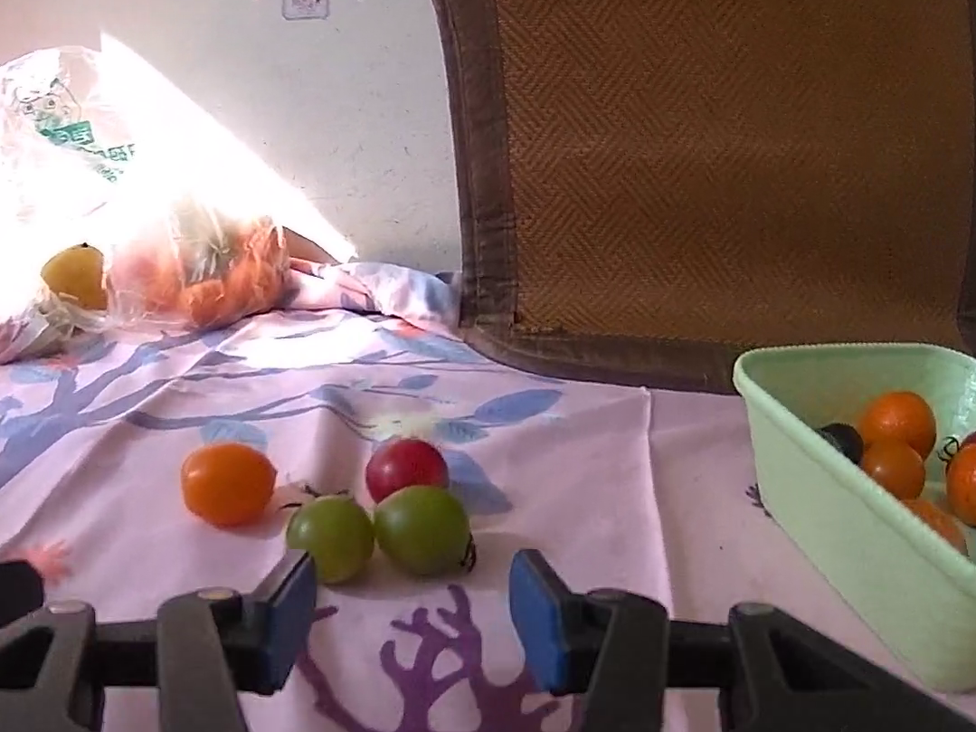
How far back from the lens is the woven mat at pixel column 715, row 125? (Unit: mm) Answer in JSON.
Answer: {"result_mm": 355}
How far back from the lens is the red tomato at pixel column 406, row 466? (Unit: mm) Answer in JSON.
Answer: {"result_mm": 235}
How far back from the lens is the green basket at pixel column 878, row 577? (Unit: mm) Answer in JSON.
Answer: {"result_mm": 167}
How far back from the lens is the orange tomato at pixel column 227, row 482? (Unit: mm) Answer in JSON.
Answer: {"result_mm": 229}
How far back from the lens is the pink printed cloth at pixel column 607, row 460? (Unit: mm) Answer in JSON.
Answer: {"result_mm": 275}
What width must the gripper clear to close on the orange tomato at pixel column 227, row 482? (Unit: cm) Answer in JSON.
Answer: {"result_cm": 3.5}
